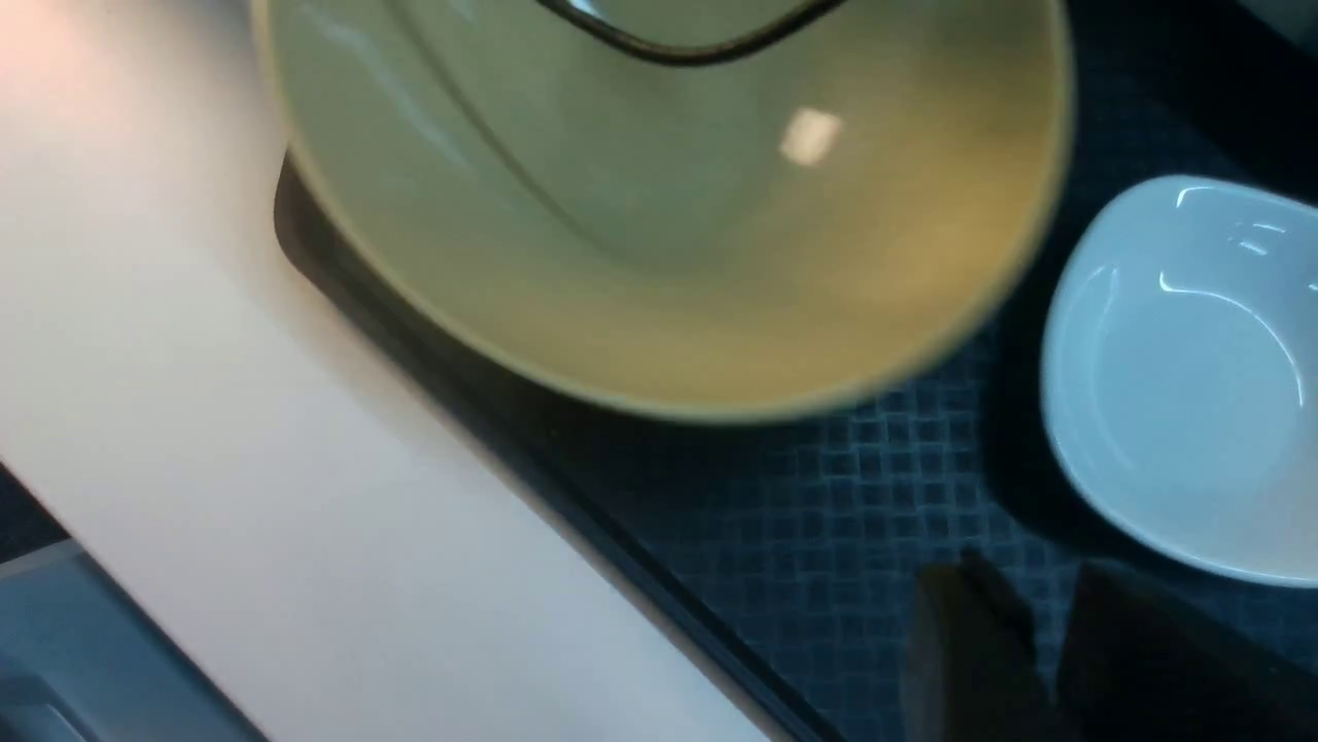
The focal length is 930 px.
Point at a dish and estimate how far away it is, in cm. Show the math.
Location: (1182, 315)
Endpoints: (1180, 176), (1180, 560)
Apparent size = 560 - 176 = 384 px
True size: about 12.6 cm
Depth = focal length * true size / apparent size = 930 * 12.6 / 384 = 30.5 cm
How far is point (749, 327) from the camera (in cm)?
27.8
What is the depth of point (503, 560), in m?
0.314
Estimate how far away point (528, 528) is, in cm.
31.7
